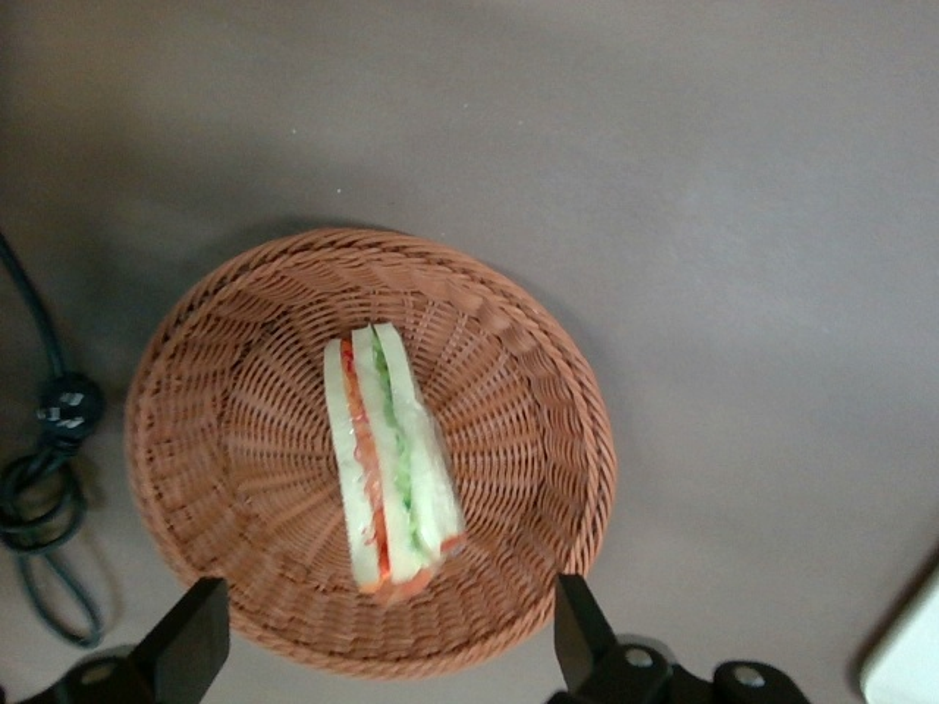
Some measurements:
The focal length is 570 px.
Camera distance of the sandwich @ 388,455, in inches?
The sandwich @ 388,455 sits about 11.8 inches away.
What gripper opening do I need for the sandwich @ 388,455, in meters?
About 0.058 meters, judging by the image.
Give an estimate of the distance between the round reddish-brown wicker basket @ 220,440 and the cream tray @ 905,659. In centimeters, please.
About 51.9 centimeters, straight-line.
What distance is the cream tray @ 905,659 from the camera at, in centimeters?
Somewhere near 41.9 centimeters.
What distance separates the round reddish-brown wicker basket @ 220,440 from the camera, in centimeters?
Roughly 38.7 centimeters from the viewpoint.
